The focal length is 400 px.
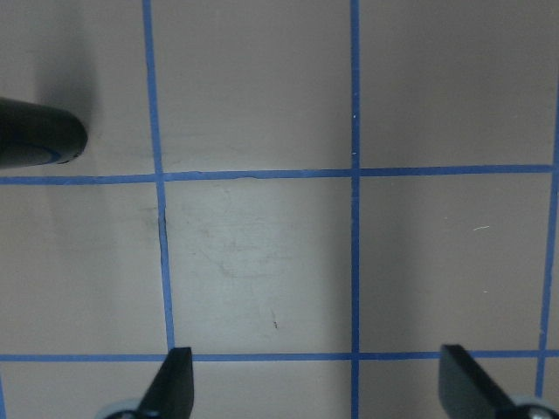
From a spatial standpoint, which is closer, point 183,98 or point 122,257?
point 183,98

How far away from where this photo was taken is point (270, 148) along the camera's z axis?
19.21 inches

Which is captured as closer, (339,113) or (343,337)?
(339,113)

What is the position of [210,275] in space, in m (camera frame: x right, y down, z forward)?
(-0.092, 0.085, 0.514)

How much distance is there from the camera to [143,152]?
19.39 inches

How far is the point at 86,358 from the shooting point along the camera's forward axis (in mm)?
535

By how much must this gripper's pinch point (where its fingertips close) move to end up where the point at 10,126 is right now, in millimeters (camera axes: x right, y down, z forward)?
(-257, -133, 201)

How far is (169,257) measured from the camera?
20.13 inches

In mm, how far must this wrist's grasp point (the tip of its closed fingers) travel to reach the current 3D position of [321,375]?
406

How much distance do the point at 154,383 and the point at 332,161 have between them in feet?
1.300

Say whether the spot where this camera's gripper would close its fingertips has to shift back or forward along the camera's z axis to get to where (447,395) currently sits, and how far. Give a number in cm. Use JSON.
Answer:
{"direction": "back", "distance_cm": 2.2}

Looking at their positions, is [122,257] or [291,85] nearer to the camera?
[291,85]

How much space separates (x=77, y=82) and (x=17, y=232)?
0.673 feet

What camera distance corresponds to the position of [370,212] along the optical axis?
497mm

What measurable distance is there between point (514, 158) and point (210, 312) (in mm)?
421

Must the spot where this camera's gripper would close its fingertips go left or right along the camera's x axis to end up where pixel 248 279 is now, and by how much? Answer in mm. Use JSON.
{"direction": "left", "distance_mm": 56}

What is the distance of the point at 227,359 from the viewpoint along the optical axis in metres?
0.531

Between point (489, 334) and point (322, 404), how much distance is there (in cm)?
23.5

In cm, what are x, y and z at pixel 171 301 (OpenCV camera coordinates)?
(-14.4, 12.0, 52.0)

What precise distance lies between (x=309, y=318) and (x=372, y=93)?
289mm

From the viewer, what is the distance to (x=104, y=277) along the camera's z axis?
517mm

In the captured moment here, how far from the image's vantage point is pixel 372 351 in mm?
524

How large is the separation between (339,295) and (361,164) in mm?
167

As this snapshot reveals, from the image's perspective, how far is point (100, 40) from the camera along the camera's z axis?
0.474m

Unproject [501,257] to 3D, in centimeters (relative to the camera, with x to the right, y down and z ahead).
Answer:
(27.1, 6.1, 50.2)
